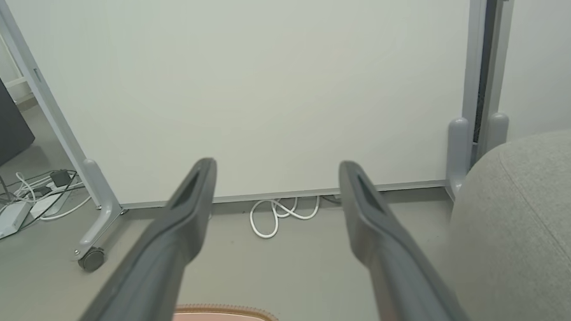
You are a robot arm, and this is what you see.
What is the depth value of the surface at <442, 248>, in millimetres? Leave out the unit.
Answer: 692
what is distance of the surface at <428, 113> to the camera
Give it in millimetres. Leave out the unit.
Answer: 676
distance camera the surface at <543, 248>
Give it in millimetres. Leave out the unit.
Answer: 276
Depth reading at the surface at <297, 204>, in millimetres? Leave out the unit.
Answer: 906
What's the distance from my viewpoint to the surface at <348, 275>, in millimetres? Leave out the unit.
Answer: 679
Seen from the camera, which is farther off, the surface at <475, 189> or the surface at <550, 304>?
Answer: surface at <475, 189>
